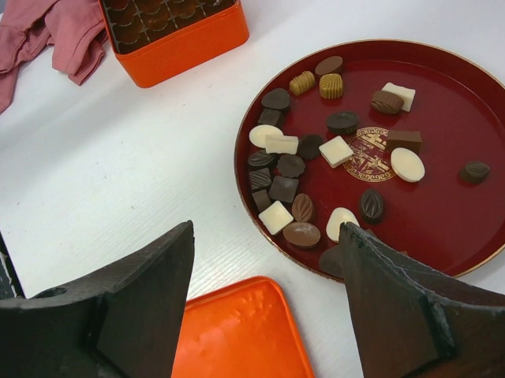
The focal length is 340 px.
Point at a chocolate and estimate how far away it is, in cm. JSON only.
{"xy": [290, 163], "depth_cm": 36.7}
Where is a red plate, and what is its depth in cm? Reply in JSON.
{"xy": [453, 220], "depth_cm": 32.7}
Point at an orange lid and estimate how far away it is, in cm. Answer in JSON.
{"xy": [239, 342], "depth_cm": 31.4}
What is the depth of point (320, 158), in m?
0.382
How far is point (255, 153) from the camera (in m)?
0.385
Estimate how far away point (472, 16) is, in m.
0.443
